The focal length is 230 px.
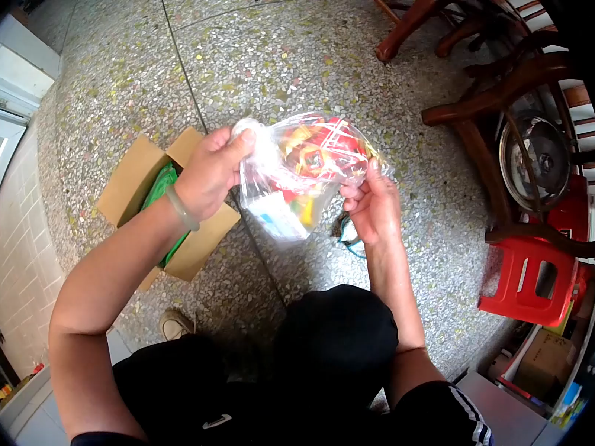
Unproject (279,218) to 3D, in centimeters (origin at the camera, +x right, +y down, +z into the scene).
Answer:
(-2.4, -0.6, 30.1)

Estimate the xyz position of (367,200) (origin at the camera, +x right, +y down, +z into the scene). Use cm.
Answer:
(10.1, -3.3, 31.8)

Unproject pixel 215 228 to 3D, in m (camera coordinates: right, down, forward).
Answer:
(-0.136, 0.009, 0.362)

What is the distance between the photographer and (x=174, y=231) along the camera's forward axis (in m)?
0.207

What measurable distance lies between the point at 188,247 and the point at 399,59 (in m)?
0.837

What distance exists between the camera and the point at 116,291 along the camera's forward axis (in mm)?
166

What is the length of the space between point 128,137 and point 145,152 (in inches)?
9.78

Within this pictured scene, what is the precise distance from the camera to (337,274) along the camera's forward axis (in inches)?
22.39

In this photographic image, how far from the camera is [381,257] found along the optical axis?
296mm

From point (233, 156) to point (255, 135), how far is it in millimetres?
33

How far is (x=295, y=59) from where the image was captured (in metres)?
0.515

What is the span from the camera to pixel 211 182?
0.216 meters

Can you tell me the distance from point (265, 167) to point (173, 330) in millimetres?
473

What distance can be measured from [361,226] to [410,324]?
16.7 centimetres

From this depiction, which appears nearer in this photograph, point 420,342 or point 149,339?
point 420,342

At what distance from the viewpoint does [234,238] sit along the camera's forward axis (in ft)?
1.705

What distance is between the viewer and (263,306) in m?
0.538

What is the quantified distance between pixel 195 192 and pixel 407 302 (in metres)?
0.308

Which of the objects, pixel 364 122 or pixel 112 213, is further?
pixel 364 122

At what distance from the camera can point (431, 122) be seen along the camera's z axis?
1.922ft
